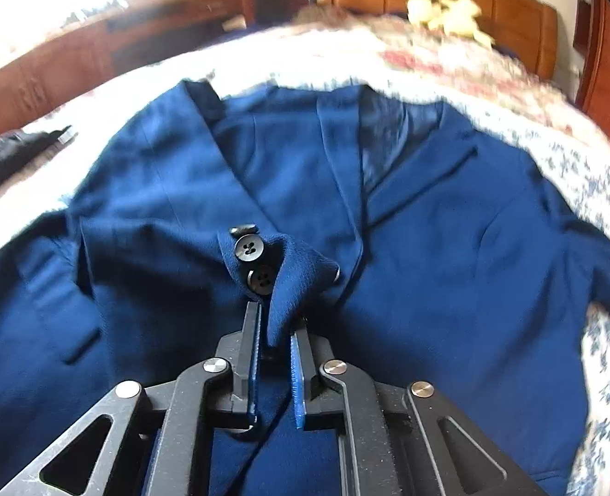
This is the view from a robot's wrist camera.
How much more remote from the camera is point [210, 260] than point [72, 441]? No need to be exact. 10 centimetres
Check whether the distance from the camera to point [289, 408] exceeds 20 centimetres. No
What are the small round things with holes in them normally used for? Fastening clothing
Camera distance of point [204, 212]? No need to be exact. 20 centimetres
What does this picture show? A two-jawed gripper is positioned at a blue garment with dark buttons, which is spread out on a floral-patterned cloth.
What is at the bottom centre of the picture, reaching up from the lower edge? It is a black robotic gripper with two jaws.
Is point [268, 55] nearer to the point the photo was taken from than the navy blue blazer at pixel [441, 227]? No
